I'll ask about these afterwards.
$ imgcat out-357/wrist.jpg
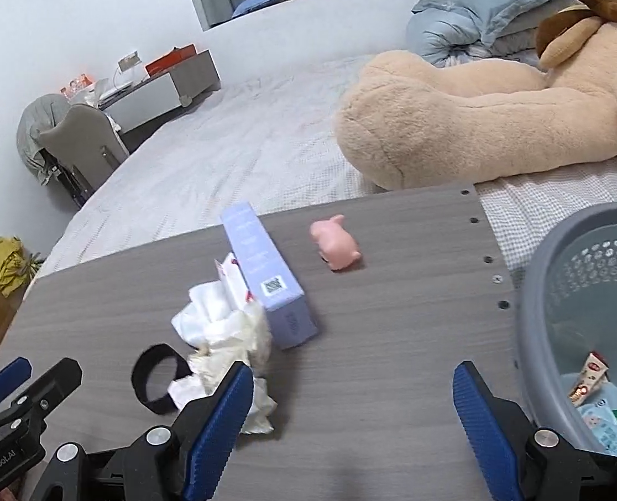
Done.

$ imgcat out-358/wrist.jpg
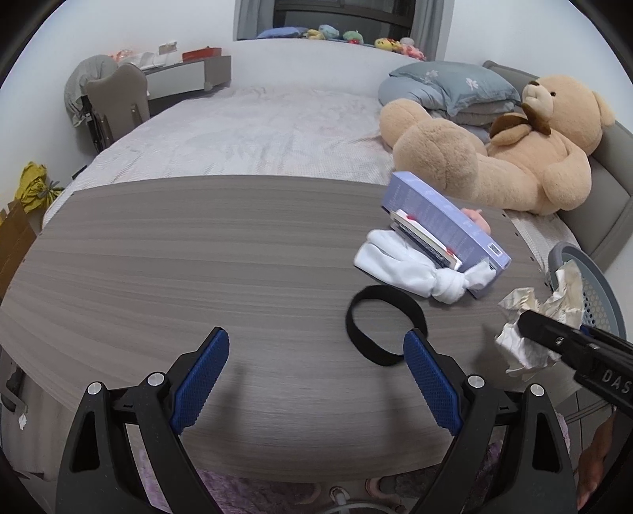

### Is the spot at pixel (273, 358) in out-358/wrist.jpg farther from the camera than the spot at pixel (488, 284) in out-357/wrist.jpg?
no

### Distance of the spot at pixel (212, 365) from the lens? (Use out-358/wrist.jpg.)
9.2 cm

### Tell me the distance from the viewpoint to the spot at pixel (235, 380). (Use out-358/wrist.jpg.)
13.5 cm

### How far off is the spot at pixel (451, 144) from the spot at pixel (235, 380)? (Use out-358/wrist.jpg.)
46.3 cm

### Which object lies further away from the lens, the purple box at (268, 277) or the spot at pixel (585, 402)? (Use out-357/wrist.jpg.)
the spot at pixel (585, 402)

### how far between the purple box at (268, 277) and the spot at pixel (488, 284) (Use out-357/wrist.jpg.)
16.1 cm

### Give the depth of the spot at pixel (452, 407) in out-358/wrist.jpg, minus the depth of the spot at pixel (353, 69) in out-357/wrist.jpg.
-121.4 cm

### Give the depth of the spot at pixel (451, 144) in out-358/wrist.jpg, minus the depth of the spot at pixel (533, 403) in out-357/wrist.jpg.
20.5 cm

